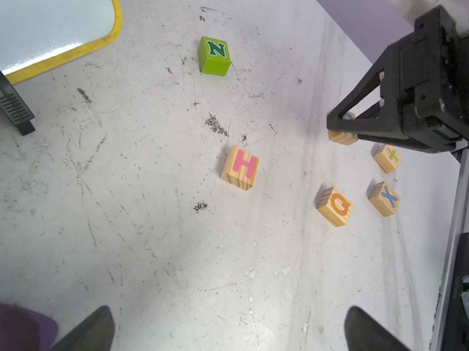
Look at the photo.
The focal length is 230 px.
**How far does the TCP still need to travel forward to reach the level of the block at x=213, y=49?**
approximately 8.6 in

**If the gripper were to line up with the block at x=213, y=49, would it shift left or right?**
left

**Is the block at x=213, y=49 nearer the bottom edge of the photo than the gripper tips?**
no

